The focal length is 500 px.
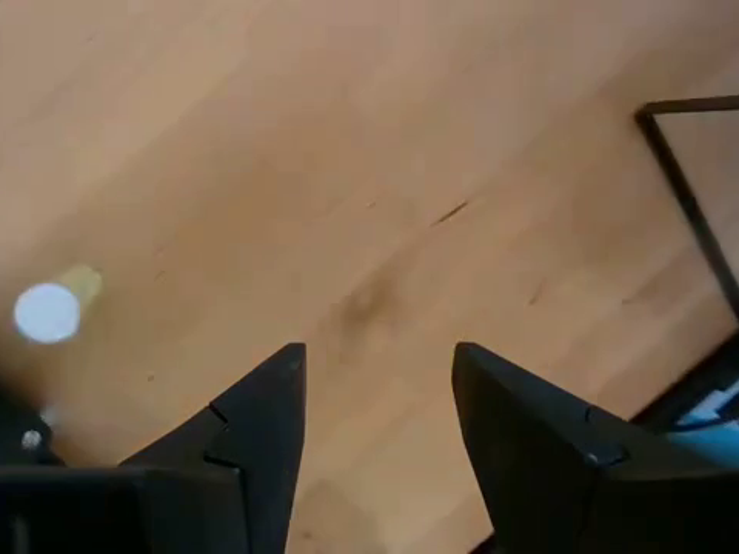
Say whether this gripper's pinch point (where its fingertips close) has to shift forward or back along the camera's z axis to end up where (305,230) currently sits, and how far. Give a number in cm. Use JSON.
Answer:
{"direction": "forward", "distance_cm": 19.2}

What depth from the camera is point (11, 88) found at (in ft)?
0.80

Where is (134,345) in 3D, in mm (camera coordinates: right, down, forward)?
(-142, 41, 290)

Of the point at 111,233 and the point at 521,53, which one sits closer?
the point at 111,233

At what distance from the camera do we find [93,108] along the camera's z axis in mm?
255

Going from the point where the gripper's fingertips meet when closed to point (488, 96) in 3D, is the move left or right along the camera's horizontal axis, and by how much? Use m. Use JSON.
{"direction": "right", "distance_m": 0.071}

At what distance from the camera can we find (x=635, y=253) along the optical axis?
370mm

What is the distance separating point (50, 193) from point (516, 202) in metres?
0.28

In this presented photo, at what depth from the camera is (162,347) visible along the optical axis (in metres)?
0.29

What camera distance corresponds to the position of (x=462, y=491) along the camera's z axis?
38.3 centimetres

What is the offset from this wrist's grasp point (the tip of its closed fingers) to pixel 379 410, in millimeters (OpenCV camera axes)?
(5, 72, 236)

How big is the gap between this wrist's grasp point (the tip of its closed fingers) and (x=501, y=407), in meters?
0.04

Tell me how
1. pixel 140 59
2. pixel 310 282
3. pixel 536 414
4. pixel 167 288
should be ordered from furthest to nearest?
pixel 310 282 → pixel 167 288 → pixel 140 59 → pixel 536 414

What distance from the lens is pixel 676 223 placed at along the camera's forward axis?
374 mm

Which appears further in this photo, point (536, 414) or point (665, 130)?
point (665, 130)

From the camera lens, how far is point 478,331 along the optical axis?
1.154ft

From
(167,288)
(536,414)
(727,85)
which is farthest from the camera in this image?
(727,85)

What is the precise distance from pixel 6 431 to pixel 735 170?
19.75 inches

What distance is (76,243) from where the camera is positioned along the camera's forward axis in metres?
0.27

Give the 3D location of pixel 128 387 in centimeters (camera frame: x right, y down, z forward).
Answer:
(-14.9, 6.8, 29.5)

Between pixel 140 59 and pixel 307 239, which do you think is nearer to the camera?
pixel 140 59

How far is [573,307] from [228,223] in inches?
9.76

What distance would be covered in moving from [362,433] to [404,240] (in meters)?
0.14

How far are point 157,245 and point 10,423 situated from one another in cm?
12.6

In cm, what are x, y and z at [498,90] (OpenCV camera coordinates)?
(7.8, -11.5, 31.3)

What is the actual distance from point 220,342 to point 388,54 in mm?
199

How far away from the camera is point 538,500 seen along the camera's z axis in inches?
2.77
